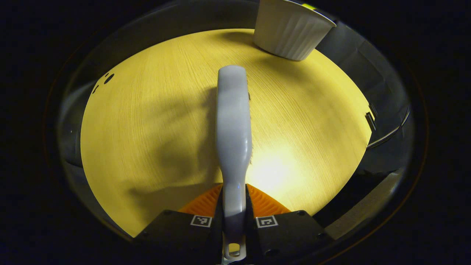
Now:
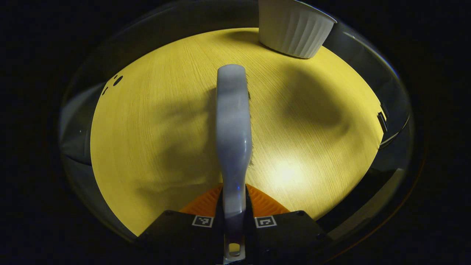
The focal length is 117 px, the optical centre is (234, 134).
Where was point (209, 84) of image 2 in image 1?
[204, 83]
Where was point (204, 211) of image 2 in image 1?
on the gripper
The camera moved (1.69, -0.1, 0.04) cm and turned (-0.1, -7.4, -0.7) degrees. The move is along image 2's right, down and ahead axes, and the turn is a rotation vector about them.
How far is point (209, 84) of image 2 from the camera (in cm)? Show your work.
Same point in image 1: (204, 83)
Lens distortion: too large to triangulate
Estimated depth ~ 17.4 cm
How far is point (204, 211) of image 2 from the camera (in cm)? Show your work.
Same point in image 1: it moves with the camera, so can't triangulate
Estimated depth ~ 7.3 cm
